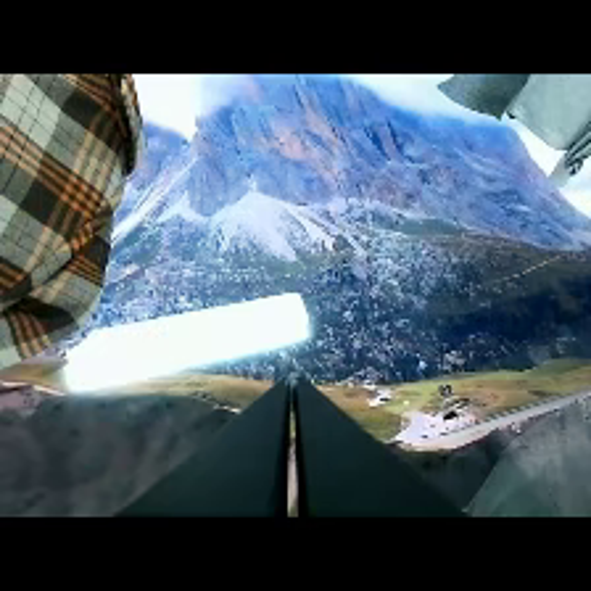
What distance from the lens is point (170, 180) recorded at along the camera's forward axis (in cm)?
76.2

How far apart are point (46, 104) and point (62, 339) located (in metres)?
0.206

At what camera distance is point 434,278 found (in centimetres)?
85.3

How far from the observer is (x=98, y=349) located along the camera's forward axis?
25.70 inches

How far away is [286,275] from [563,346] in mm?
408

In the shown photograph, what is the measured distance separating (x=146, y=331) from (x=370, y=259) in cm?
31.4

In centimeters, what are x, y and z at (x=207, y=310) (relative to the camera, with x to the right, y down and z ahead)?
(-7.8, 0.5, 71.6)

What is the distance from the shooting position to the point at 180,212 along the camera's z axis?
0.752 meters

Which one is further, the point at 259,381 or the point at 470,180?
the point at 470,180

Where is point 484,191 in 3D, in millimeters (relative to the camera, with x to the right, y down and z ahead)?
(312, -172, 950)

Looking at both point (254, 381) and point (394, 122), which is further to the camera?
point (394, 122)

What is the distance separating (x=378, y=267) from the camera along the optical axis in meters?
0.828

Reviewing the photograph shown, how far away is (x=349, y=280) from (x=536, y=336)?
28.2 cm

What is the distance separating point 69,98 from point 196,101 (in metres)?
0.285

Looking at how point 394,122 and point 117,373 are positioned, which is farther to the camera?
point 394,122

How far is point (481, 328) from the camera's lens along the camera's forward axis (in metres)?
0.843

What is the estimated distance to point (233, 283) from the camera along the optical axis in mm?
742

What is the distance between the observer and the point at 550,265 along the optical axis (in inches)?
36.81

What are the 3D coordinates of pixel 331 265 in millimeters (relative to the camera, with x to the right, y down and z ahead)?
(70, -51, 803)

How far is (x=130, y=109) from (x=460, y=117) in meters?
0.600

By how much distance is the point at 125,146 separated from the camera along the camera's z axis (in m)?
0.615
